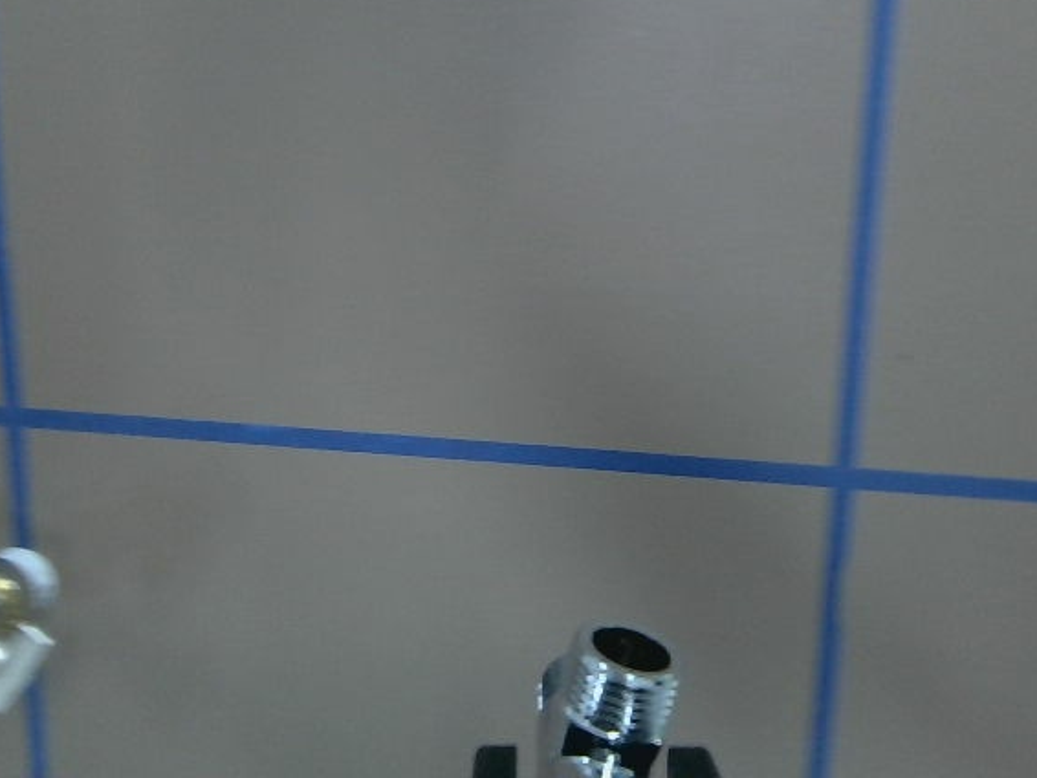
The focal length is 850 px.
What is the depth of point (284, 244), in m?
0.380
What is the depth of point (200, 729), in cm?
42.0
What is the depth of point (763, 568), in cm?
38.2
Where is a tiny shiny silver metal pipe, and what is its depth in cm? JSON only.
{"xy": [625, 696], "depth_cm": 14.8}
